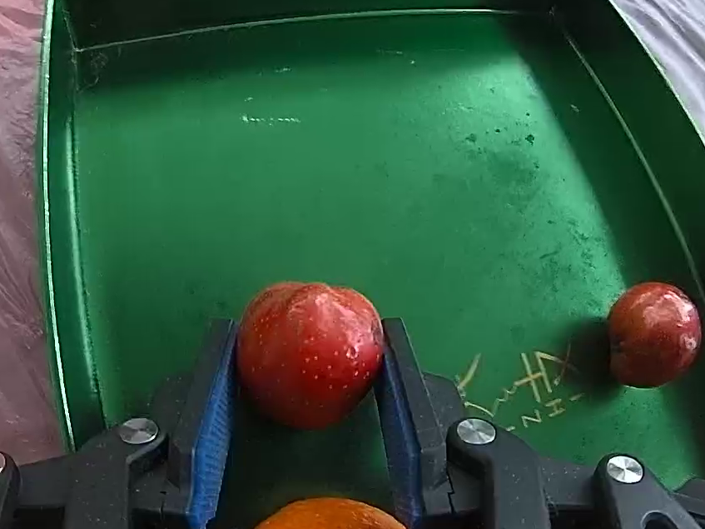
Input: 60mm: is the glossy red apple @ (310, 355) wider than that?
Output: no
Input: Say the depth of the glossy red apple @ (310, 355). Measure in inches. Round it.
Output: 4in
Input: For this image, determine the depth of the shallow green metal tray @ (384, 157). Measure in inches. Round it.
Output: 6in
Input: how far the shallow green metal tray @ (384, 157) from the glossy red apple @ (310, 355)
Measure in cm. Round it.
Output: 8cm
